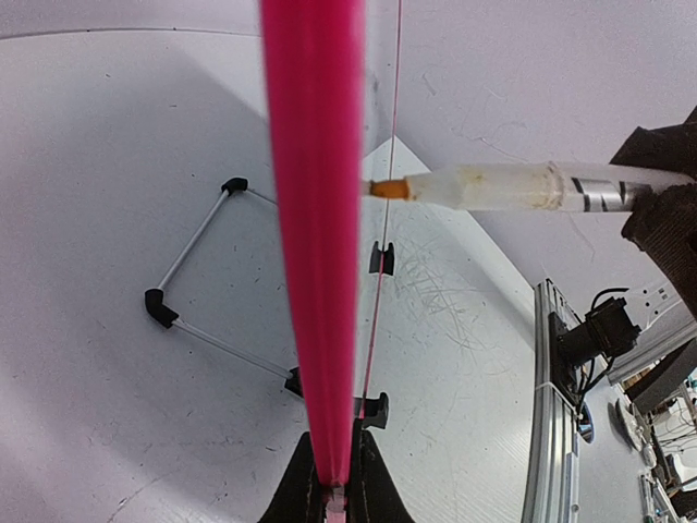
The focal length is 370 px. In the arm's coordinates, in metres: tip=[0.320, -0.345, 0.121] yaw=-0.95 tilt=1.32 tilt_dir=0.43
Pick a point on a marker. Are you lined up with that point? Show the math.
Marker: at (567, 187)
Spot straight below the gripper: (208, 489)
Gap right in the picture ≈ -0.005 m (measured parallel to the ground, though from here the point appears right of the landing spot)
Gap up in the picture ≈ 0.020 m
Picture right, in the arm's axes = (cos(yaw), sin(yaw)) = (cos(-0.95), sin(-0.95)) = (0.582, -0.813)
Picture up, in the arm's axes = (-sin(yaw), cos(yaw)) = (0.813, 0.582)
Move = gap right * picture right + gap up * picture up = -0.005 * (0.582, -0.813) + 0.020 * (0.813, 0.582) = (0.013, 0.016) m
Goal = tip + move = (0.320, -0.345) + (0.013, 0.016) = (0.333, -0.329) m
Distance to move = sqrt(0.013^2 + 0.016^2) = 0.021 m
Lined up (within 0.02 m)? 0.021 >= 0.02, so no
